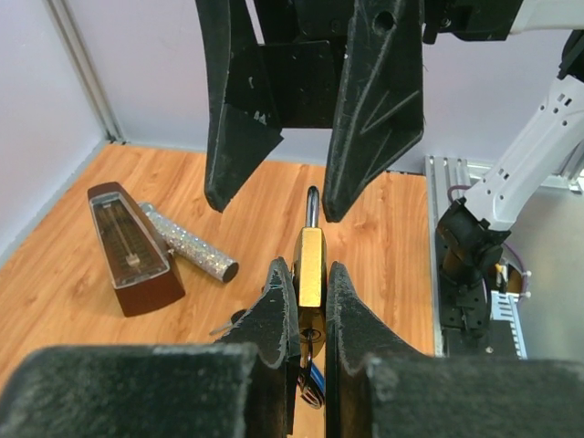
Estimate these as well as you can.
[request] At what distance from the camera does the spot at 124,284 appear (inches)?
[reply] ~22.4 in.
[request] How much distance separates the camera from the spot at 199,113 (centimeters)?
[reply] ~89.1 cm.
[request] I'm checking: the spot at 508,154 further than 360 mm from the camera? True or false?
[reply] True.
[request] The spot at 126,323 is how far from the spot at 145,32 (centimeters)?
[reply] ~54.5 cm.
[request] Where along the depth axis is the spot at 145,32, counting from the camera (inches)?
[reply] ~30.5 in.
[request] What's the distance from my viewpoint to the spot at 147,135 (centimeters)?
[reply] ~96.6 cm.
